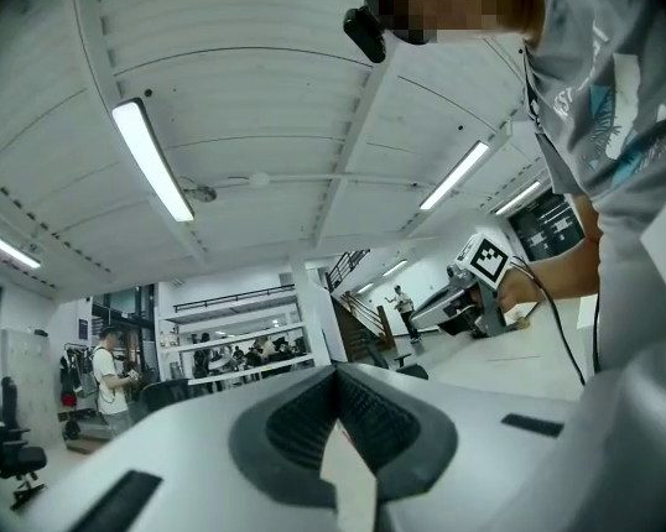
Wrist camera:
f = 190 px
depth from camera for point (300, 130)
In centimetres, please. 149 centimetres
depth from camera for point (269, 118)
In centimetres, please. 129 centimetres
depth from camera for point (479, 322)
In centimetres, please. 26 centimetres
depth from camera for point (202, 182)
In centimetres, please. 160 centimetres
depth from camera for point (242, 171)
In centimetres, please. 168 centimetres
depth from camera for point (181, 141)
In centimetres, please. 115 centimetres
